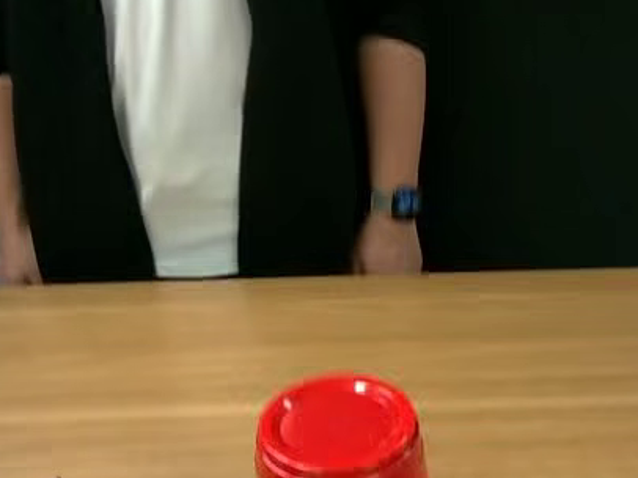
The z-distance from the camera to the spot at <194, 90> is 65.0 centimeters.
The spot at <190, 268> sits 72.0 centimeters from the camera.
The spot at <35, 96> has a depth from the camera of 67.2 centimeters.
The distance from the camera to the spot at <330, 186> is 68.2 centimeters.
